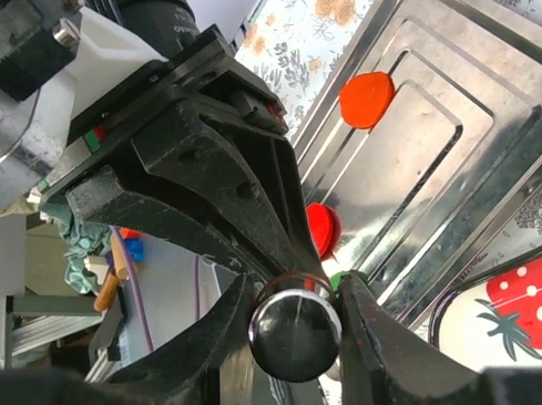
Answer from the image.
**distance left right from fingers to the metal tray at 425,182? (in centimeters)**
10.7 cm to the right

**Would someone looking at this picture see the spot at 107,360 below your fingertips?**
yes

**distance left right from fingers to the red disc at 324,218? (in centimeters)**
2.5 cm to the right

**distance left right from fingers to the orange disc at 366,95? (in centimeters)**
6.5 cm to the right

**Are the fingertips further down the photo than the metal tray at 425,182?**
yes

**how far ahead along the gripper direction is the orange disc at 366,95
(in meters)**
0.317 m

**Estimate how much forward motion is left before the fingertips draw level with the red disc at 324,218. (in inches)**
9.4 in

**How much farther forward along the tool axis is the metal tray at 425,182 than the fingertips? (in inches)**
8.2 in

